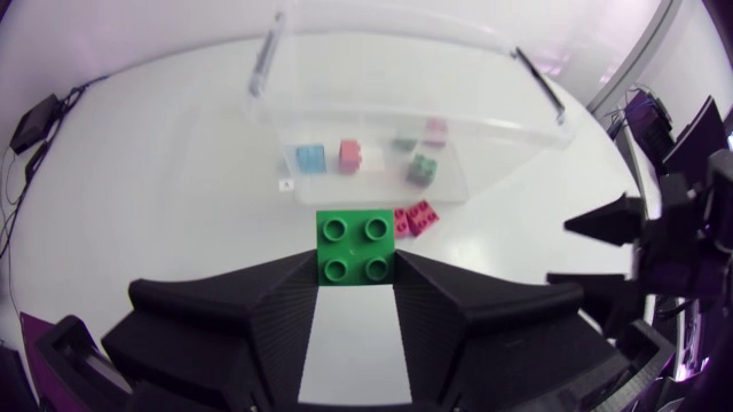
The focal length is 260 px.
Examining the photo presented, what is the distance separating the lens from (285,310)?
6.1cm

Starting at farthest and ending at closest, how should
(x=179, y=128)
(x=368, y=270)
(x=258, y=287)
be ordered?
(x=179, y=128)
(x=368, y=270)
(x=258, y=287)

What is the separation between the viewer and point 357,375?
21.3cm

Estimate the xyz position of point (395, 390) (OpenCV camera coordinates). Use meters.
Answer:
(0.042, 0.214, 0.207)

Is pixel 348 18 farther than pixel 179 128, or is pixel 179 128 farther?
pixel 179 128

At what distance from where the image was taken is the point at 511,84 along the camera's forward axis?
0.832 ft

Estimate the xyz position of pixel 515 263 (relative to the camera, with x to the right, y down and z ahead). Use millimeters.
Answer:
(219, 106, 296)

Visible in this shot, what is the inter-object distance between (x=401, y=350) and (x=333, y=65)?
13.30 inches

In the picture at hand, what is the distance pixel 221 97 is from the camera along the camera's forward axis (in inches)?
14.48

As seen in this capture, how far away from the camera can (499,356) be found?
0.035m

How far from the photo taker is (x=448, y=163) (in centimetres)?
23.1

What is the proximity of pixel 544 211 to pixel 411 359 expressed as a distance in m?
0.403

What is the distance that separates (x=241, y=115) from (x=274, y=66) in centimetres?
18.8

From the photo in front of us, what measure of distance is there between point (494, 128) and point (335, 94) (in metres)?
0.226

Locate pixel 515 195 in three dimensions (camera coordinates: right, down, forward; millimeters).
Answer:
(251, 13, 352)

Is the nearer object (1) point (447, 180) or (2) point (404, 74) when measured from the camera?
(1) point (447, 180)

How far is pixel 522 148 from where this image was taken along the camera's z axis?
0.677 ft

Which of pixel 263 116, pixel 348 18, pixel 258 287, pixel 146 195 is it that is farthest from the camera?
pixel 146 195

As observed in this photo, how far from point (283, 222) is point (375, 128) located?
178 millimetres

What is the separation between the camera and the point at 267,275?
0.064m

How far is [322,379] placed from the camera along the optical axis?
207mm

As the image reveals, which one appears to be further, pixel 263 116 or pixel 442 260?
pixel 442 260

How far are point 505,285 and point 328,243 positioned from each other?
68 millimetres
